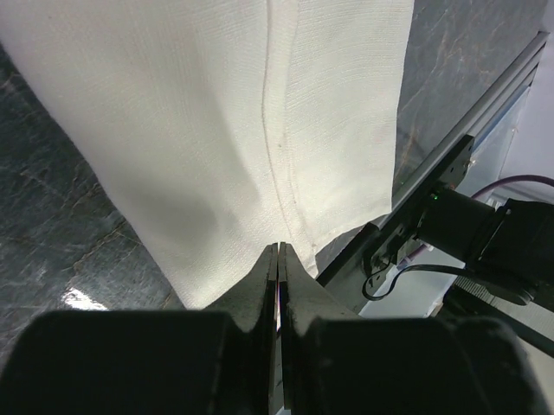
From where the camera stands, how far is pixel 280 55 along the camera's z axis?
14.2cm

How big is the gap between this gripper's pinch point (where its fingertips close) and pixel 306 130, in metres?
0.065

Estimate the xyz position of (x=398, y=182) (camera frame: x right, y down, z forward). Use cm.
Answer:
(10.6, -2.4, 30.8)

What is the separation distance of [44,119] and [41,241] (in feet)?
0.134

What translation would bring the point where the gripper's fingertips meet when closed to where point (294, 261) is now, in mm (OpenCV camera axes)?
(6, 0, -28)

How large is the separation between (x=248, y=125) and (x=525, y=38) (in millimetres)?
413

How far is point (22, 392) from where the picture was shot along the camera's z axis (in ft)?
0.098

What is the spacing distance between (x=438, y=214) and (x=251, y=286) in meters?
0.295

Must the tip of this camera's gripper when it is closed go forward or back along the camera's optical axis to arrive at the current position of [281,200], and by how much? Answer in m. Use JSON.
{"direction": "forward", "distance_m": 0.033}

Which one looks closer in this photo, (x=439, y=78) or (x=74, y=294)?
(x=74, y=294)

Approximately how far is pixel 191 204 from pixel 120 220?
0.092 feet

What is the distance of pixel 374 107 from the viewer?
0.204 m

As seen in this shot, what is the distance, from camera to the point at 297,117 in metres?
0.166

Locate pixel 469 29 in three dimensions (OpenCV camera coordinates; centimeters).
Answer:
(15.1, -14.4, 27.0)

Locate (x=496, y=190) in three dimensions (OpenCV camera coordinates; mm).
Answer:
(390, -33, 612)

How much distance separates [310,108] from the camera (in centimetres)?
16.9

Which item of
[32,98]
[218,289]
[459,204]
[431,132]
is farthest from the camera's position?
[459,204]

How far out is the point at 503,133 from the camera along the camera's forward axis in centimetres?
49.9

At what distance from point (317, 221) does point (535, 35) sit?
1.333ft

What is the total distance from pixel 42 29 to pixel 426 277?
611 millimetres

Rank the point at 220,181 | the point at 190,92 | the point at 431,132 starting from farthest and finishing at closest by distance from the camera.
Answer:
the point at 431,132 > the point at 220,181 > the point at 190,92

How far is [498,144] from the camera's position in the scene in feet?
1.667

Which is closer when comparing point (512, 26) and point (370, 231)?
point (370, 231)

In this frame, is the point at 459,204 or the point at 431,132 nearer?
the point at 431,132

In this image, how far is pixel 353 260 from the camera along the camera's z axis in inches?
12.24

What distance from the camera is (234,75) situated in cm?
13.1

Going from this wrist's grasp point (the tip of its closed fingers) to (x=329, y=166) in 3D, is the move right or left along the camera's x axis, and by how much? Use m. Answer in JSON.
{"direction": "right", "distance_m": 0.030}
